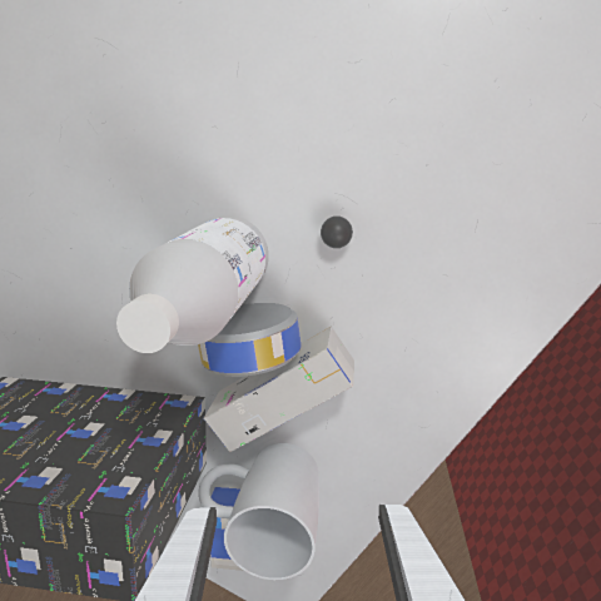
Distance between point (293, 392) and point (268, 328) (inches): 3
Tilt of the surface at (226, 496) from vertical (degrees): 0
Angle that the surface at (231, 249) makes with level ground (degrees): 90
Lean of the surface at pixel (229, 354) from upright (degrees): 83
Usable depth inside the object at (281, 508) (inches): 4
